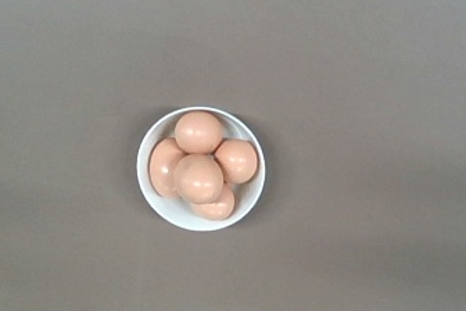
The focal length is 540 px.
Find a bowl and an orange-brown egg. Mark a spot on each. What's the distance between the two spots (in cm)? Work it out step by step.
Bowl: at (174, 211), depth ≈ 51.7 cm
Orange-brown egg: at (167, 153), depth ≈ 49.9 cm
Gap across the image ≈ 5.6 cm
Depth gap = 51.7 − 49.9 = 1.8 cm
Total distance = √(gap across the image² + depth gap²) = √(5.6² + 1.8²) = 5.9 cm
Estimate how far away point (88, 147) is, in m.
0.544
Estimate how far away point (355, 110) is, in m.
0.524
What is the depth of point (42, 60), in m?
0.522
